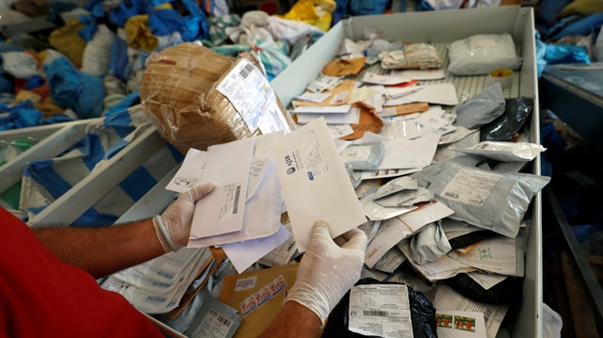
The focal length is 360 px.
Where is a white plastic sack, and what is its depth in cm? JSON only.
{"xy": [481, 193], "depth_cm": 84.4}
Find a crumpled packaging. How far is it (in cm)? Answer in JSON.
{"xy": [194, 97], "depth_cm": 93.2}
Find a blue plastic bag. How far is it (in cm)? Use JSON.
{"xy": [74, 88], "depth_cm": 190.5}
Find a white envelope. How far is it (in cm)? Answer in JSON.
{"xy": [316, 183], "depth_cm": 75.3}
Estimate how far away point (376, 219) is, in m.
0.852
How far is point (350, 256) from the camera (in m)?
0.700
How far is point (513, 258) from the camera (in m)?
0.775
